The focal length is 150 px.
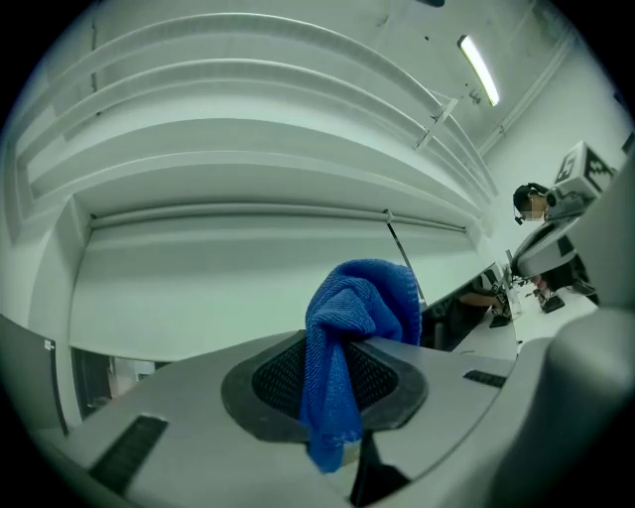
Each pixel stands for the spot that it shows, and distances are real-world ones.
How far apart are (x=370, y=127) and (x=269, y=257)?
93.7cm

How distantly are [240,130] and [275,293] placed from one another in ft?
2.364

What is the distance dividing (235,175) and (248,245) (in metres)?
0.291

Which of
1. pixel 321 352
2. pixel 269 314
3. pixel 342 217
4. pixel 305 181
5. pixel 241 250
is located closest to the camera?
pixel 321 352

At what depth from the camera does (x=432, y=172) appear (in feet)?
3.541

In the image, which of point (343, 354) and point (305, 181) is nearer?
point (343, 354)

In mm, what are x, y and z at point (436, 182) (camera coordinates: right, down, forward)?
(1044, -652, 1054)

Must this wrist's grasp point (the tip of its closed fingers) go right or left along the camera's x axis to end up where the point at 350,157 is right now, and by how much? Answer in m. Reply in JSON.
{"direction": "right", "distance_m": 0.176}

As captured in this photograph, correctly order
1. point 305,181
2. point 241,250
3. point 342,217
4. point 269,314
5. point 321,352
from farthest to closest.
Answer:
1. point 342,217
2. point 305,181
3. point 241,250
4. point 269,314
5. point 321,352

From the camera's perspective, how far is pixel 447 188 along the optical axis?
1149 mm

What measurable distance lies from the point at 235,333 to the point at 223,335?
39 millimetres

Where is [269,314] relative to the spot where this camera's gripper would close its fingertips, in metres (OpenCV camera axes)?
(-0.175, 0.147, 0.366)

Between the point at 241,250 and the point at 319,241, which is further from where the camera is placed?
the point at 319,241

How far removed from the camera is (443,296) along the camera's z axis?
2.702 ft

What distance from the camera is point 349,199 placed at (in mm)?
799

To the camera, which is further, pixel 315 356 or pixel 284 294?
pixel 284 294

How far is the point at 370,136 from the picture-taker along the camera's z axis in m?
0.767

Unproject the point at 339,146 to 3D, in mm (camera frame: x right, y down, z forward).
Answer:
(113, -585, 696)

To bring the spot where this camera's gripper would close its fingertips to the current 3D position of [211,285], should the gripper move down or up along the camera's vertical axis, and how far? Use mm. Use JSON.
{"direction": "down", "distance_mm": 52}

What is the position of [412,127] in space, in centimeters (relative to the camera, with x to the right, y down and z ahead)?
(54.6, -74.8, 63.0)

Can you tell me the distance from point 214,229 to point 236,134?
443 mm

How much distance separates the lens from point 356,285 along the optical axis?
0.104m

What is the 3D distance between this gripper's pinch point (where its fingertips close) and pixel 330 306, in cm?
2.1

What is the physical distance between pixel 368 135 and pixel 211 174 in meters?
0.891

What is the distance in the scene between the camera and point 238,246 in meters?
0.555

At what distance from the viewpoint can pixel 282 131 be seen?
57.0 cm

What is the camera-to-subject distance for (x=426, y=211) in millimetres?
1072
